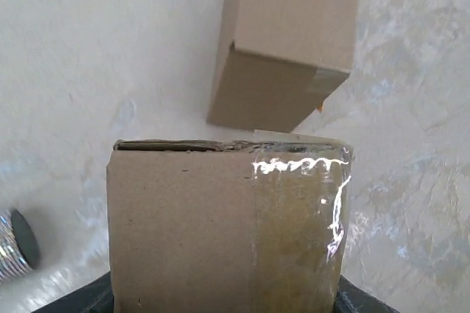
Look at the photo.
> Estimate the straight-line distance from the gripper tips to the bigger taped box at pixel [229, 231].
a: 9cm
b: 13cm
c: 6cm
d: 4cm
c
